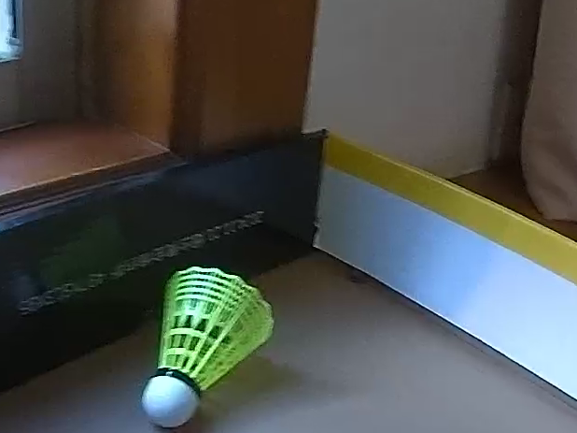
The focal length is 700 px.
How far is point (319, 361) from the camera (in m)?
0.41
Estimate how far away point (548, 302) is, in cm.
37.9
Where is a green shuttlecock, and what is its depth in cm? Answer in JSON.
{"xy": [217, 319], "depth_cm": 36.4}
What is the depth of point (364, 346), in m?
0.42
